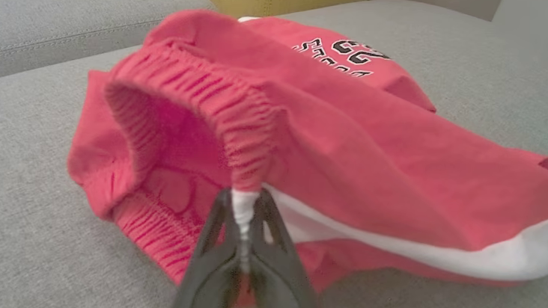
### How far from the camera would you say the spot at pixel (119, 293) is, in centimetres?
14.8 cm.

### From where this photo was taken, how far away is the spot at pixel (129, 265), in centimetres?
15.8 cm.

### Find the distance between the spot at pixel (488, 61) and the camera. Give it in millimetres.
411 mm.

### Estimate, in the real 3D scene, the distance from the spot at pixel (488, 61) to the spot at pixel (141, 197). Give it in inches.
16.2 in.

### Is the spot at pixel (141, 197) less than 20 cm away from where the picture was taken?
Yes.

